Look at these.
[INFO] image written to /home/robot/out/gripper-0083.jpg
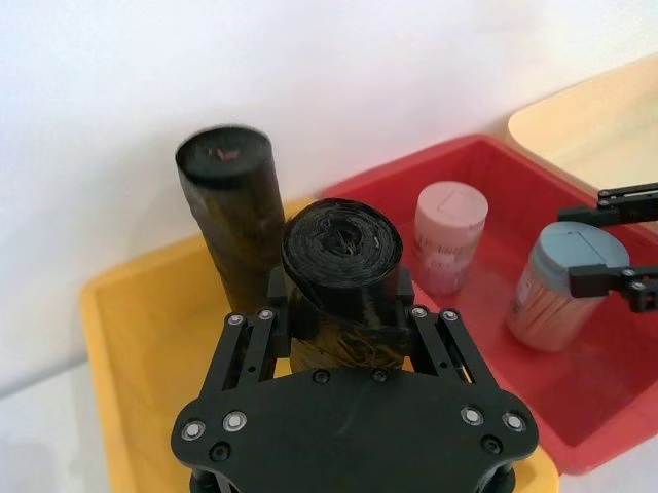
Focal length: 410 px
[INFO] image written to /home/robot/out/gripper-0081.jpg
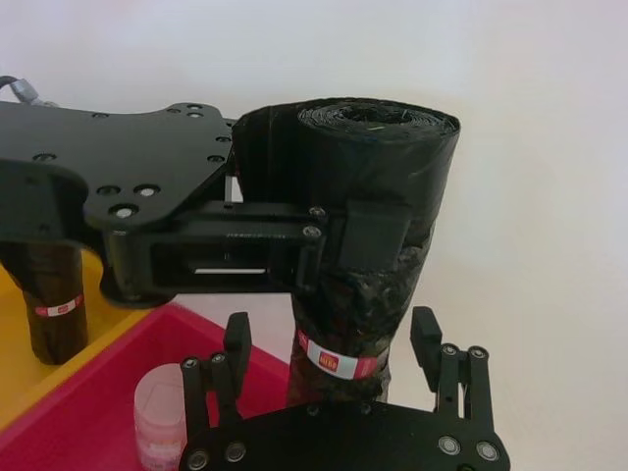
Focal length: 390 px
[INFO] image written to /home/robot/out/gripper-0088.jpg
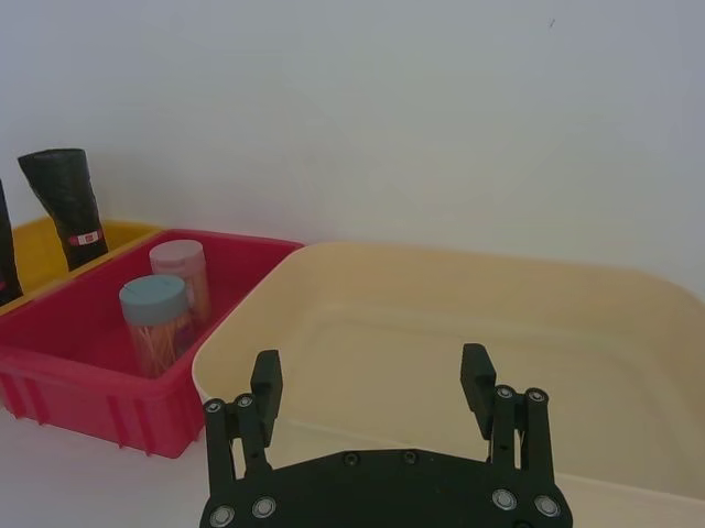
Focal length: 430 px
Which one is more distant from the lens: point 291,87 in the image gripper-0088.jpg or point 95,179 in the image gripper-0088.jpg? point 95,179 in the image gripper-0088.jpg
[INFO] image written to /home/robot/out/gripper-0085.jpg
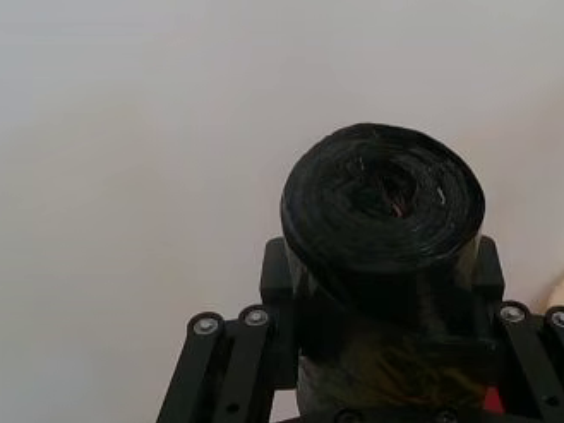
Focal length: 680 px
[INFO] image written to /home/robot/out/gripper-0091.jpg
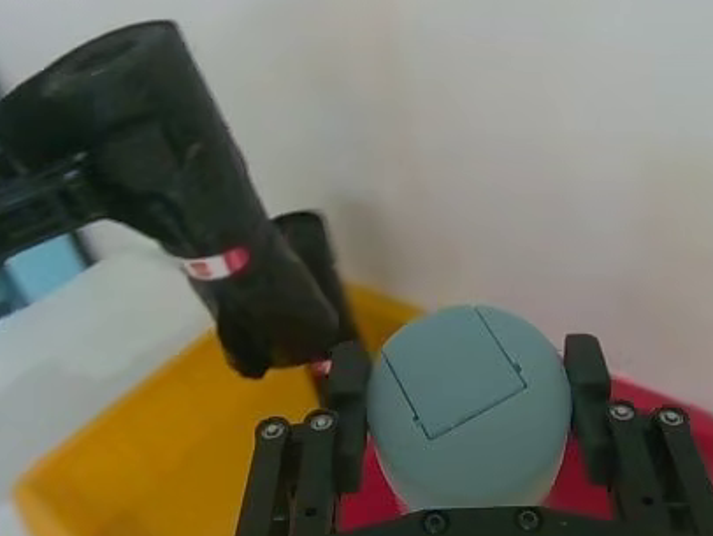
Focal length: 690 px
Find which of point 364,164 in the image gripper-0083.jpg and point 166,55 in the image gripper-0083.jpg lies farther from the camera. Point 364,164 in the image gripper-0083.jpg, it's more distant.
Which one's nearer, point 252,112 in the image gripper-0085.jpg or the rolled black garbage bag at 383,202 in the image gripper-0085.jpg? The rolled black garbage bag at 383,202 in the image gripper-0085.jpg.
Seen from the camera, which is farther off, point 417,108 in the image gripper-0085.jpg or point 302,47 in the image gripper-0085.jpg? Point 417,108 in the image gripper-0085.jpg is further.
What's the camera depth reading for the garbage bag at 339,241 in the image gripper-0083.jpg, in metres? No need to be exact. Depth: 0.15 metres.
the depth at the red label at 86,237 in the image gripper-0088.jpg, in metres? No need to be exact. About 0.46 metres.
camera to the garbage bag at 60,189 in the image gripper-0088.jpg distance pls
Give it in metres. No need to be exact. Approximately 0.43 metres.
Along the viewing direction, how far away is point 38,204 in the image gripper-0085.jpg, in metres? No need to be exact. 0.25 metres or so.
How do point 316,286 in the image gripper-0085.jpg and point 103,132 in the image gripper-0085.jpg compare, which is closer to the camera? Point 316,286 in the image gripper-0085.jpg is closer.
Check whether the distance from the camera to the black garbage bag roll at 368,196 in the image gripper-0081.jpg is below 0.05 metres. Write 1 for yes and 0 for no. 0
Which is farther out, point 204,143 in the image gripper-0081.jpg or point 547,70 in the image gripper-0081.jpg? Point 547,70 in the image gripper-0081.jpg is deeper.
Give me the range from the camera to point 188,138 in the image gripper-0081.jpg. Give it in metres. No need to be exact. Estimated at 0.12 metres.
